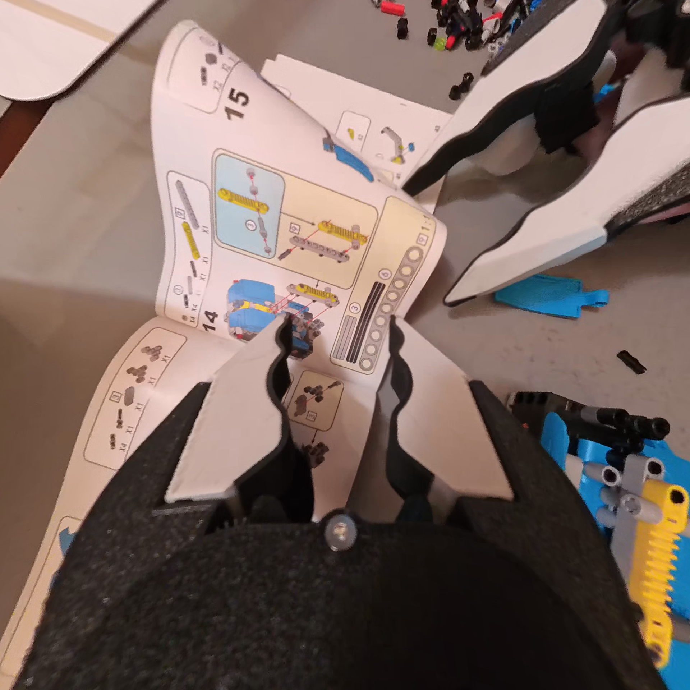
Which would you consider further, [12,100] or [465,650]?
[12,100]

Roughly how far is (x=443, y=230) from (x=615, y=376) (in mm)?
142

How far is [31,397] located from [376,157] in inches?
9.19

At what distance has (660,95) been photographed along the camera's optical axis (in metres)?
0.111

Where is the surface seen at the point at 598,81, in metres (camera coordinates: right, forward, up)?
(0.113, 0.129, 0.117)

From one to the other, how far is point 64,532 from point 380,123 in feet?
0.910

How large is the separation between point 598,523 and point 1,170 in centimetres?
34.8

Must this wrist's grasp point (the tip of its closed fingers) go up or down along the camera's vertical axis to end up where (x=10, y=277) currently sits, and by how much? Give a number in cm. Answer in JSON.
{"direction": "up", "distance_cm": 2.2}

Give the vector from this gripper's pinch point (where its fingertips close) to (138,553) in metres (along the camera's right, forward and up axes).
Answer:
(-0.037, -0.101, -0.052)

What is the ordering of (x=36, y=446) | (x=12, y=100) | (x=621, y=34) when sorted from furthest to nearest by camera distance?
(x=12, y=100), (x=36, y=446), (x=621, y=34)

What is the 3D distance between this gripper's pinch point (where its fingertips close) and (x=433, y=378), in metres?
0.070

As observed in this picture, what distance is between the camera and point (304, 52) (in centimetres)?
19.1

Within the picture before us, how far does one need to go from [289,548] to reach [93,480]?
0.136m

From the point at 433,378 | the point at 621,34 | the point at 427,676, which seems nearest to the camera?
the point at 427,676

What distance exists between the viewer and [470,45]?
0.644ft

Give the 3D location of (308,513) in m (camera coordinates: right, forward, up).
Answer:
(-0.017, 0.136, -0.079)

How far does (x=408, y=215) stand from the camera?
13.2 centimetres

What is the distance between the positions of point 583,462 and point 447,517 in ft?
0.328

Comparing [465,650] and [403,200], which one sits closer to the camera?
[465,650]

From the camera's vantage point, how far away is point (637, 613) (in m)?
0.094

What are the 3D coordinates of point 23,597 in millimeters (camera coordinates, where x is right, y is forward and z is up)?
(-145, 131, -114)

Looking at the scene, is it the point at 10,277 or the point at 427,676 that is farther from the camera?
the point at 10,277

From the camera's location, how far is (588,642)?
40 millimetres

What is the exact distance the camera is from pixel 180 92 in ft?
0.361

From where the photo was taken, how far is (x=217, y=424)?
0.077 metres

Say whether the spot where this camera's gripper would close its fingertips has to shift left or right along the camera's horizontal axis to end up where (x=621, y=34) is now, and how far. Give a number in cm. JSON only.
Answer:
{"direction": "right", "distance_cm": 11.3}

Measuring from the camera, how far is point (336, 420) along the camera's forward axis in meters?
0.143
